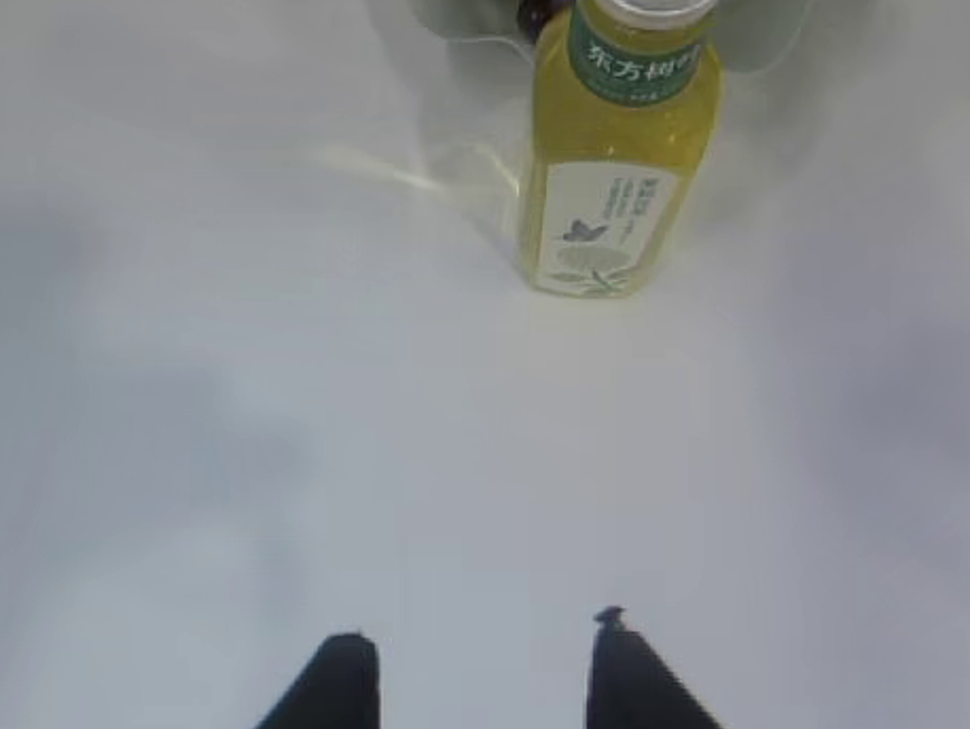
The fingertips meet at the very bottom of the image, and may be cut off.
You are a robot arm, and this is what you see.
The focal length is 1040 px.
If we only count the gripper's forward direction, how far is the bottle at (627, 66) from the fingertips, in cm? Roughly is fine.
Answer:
22
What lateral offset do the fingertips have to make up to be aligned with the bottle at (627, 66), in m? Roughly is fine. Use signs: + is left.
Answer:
-0.04
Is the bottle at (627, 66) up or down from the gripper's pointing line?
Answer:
up
